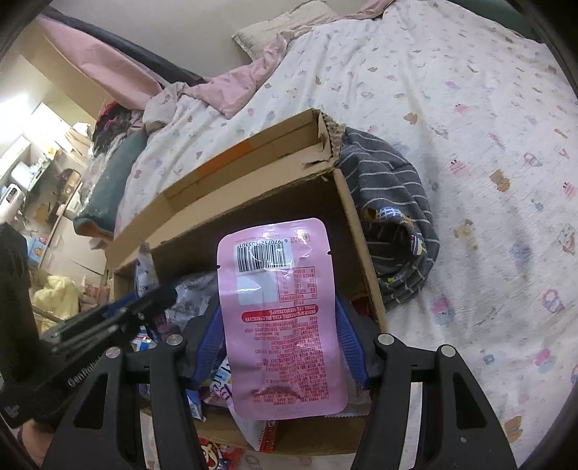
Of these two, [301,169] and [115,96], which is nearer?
[301,169]

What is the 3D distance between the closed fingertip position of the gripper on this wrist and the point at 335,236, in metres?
0.103

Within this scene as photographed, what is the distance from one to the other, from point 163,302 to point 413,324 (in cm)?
22.1

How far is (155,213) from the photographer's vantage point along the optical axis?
0.323m

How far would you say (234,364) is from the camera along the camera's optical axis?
0.321 ft

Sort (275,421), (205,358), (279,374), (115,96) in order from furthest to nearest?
1. (115,96)
2. (275,421)
3. (279,374)
4. (205,358)

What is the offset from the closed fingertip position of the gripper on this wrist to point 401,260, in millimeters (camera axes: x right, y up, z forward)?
(103, 20, 40)

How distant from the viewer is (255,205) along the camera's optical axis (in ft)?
0.493

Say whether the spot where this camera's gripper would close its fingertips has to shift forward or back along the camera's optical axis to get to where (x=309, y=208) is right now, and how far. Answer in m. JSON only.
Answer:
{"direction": "forward", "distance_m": 0.040}

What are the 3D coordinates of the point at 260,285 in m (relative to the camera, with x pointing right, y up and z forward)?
(-0.010, -0.022, 0.107)

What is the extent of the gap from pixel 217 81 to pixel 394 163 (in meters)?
0.736

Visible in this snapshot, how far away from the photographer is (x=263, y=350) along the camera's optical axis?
9.9cm

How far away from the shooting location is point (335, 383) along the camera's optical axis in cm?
9.1

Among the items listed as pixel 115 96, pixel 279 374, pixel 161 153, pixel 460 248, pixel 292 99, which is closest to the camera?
pixel 279 374

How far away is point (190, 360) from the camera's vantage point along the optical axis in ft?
0.217

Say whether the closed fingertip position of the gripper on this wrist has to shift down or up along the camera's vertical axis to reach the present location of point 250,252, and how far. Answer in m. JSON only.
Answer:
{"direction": "up", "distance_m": 0.031}

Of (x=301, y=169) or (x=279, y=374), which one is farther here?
(x=301, y=169)

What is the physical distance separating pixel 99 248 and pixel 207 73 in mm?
1177

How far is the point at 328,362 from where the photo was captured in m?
0.094

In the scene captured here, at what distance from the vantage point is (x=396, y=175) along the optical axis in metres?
0.193

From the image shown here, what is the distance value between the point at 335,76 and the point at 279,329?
1.614 ft

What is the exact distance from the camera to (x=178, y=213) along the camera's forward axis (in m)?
0.346

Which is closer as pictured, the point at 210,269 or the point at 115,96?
the point at 210,269

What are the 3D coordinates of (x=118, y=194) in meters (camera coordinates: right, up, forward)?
(-0.419, 0.120, 0.456)

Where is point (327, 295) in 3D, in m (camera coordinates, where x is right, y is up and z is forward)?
(0.023, -0.027, 0.105)

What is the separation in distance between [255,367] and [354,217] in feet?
0.310

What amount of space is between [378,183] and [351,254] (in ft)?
0.240
